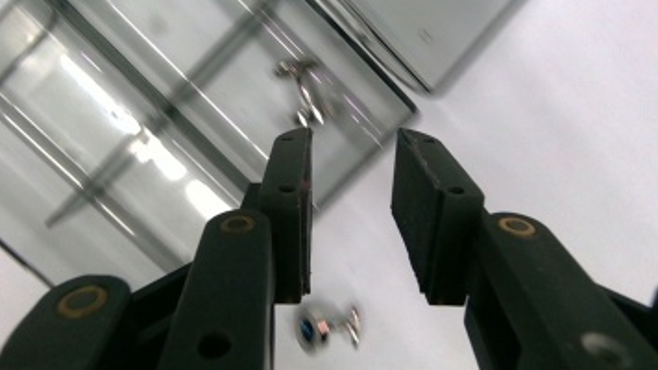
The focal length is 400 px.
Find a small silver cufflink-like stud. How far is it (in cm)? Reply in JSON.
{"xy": [318, 322], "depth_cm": 17.5}
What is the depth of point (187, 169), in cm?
16.4
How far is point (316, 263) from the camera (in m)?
0.17
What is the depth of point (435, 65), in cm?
16.3
